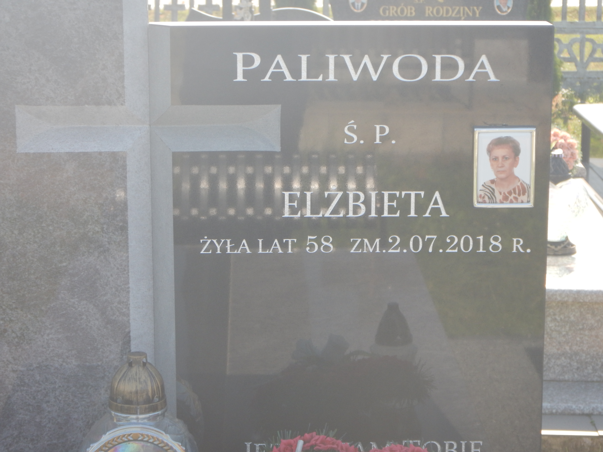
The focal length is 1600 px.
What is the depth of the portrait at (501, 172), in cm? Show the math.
Edges: (504, 127), (504, 207)
True size ≈ 13.1 cm
Size in the image = 207 − 127 = 80 px
Distance from the camera = focal length × true size ÷ size in the image = 1600 × 13.1 ÷ 80 = 262.0 cm
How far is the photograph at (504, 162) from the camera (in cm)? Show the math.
Edges: (504, 127), (504, 207)
True size ≈ 12.9 cm
Size in the image = 207 − 127 = 80 px
Distance from the camera = focal length × true size ÷ size in the image = 1600 × 12.9 ÷ 80 = 258.0 cm
